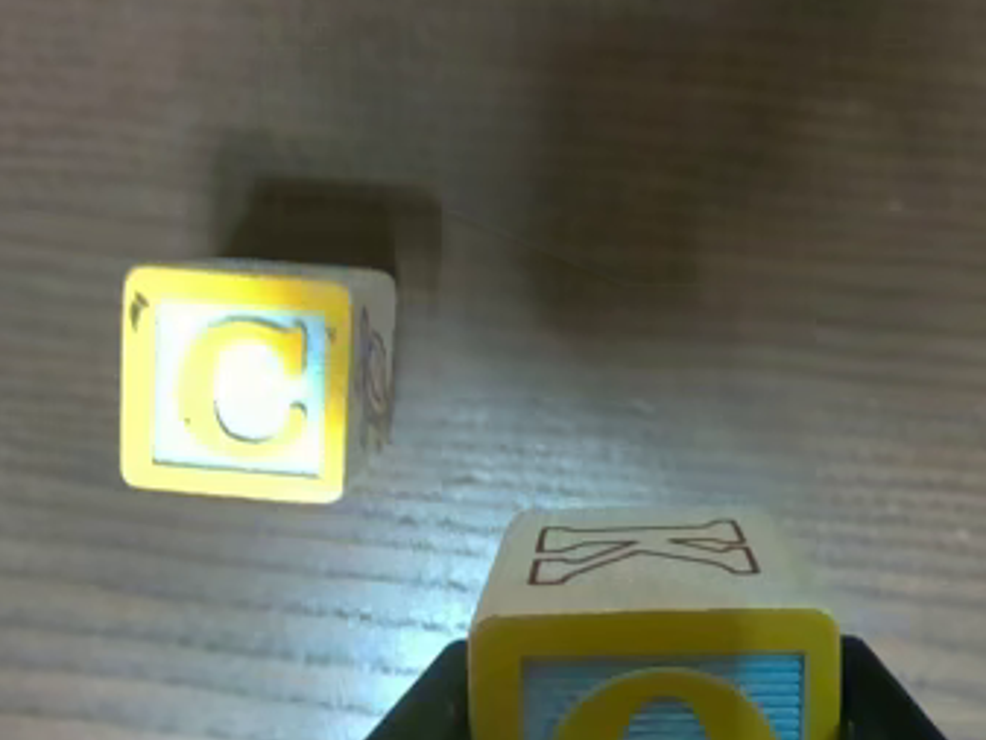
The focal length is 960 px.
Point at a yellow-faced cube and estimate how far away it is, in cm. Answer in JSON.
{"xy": [256, 337], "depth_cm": 12.5}
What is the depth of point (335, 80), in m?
0.150
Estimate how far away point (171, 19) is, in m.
0.148
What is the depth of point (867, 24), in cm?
15.3
